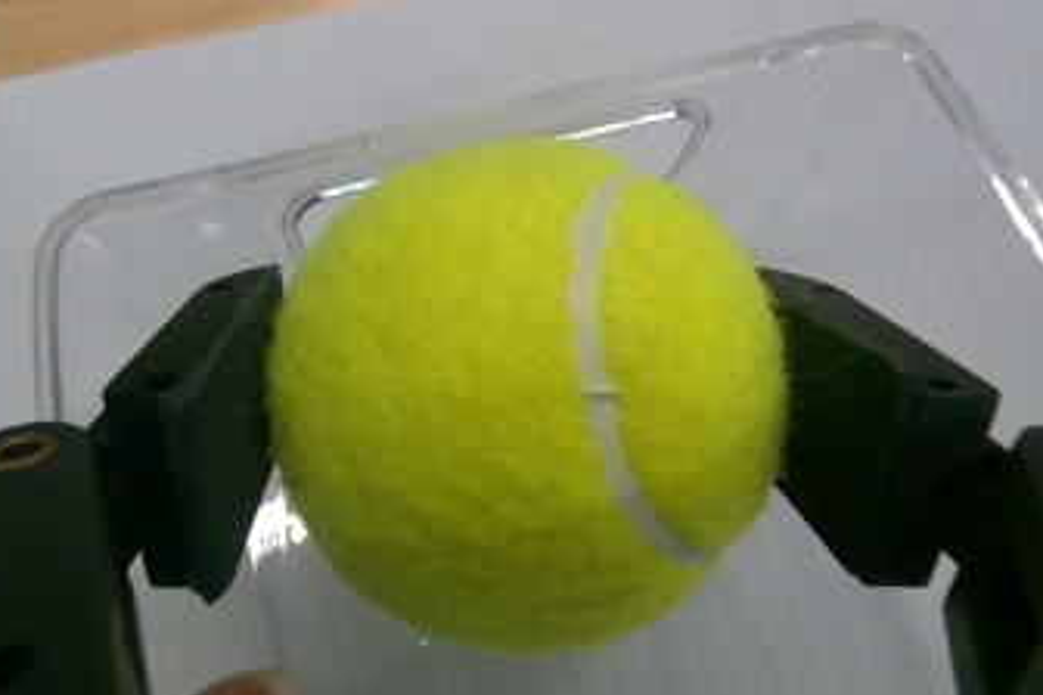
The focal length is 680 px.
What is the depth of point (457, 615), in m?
0.084
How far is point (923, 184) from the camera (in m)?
0.200
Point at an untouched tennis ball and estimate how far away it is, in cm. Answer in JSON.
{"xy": [529, 392], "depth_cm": 7.5}
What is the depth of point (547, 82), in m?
0.224
